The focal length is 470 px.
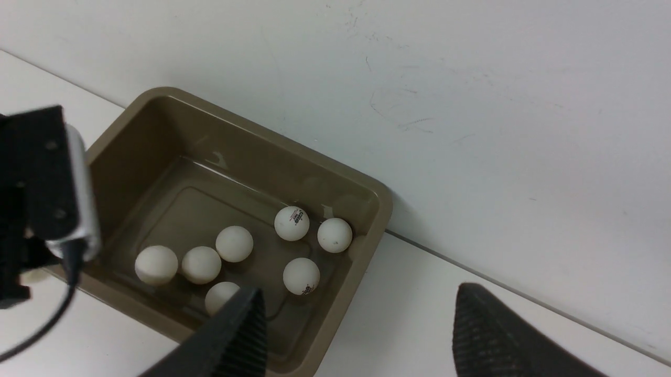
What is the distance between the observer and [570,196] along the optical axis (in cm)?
39.2

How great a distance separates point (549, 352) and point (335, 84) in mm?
352

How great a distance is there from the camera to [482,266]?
0.546 m

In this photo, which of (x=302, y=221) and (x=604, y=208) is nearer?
(x=604, y=208)

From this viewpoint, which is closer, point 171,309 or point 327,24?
point 327,24

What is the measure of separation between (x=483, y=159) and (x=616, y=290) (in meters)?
0.204

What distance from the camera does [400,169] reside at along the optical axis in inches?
18.43

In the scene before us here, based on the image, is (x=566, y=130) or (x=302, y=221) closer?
(x=566, y=130)

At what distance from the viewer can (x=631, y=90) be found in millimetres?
293

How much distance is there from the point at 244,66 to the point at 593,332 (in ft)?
1.549

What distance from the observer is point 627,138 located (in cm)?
32.3

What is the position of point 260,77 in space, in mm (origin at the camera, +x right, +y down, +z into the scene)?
(-80, -114, 451)

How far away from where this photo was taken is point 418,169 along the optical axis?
1.492 ft

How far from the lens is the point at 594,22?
27.0 centimetres

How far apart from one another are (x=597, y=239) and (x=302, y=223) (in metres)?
0.291

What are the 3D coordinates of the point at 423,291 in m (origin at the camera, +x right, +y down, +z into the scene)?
(0.089, 0.108, 0.544)

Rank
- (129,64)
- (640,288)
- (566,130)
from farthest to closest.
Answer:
1. (129,64)
2. (640,288)
3. (566,130)

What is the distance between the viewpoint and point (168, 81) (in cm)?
53.6

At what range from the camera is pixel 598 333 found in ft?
1.759

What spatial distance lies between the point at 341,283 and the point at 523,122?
239mm

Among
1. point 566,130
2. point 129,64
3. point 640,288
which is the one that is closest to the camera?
point 566,130

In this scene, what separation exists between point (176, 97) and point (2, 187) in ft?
0.945

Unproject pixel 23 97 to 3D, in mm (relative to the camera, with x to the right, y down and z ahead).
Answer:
(-421, -131, 625)
